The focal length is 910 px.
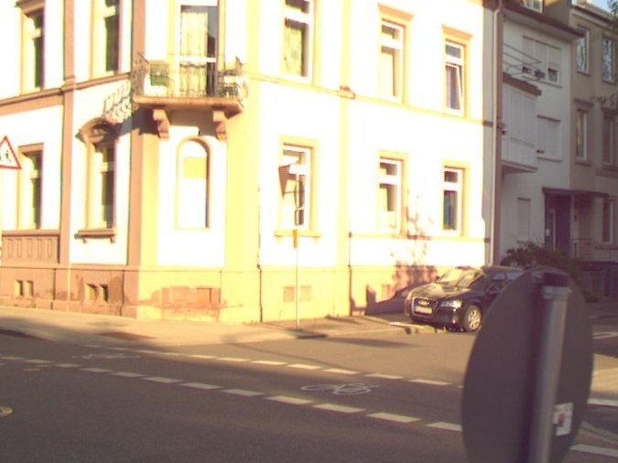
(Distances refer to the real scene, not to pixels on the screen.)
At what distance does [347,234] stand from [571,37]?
18037 mm

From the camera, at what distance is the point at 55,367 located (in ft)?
41.0

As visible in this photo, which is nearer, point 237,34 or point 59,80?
point 237,34

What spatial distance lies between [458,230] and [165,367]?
50.1 feet

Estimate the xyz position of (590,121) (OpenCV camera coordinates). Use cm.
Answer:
(1215, -462, 3824)

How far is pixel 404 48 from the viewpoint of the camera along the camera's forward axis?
81.6 ft

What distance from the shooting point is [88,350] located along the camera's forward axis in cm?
1566

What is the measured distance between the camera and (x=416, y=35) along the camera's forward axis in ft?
82.5

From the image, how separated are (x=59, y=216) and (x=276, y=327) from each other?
6.52 meters

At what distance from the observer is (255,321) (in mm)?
20836

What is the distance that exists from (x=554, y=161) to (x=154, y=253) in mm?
20863

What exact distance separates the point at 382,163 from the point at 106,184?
7.11 m

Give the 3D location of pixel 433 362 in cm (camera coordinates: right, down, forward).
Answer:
(188, 192, 1367)

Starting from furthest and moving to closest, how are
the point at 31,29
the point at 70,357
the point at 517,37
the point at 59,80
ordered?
1. the point at 517,37
2. the point at 31,29
3. the point at 59,80
4. the point at 70,357

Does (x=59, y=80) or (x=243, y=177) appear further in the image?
(x=59, y=80)

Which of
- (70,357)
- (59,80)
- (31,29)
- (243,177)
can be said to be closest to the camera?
(70,357)

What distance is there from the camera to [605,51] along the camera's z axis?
140 ft

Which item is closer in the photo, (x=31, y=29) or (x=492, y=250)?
(x=31, y=29)

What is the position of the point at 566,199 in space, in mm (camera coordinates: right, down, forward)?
(10531, -1293, 36507)

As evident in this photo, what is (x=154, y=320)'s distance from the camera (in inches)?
810

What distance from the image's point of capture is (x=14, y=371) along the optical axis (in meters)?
12.3

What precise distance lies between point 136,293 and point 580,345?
9.69 metres

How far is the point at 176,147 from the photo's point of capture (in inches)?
822
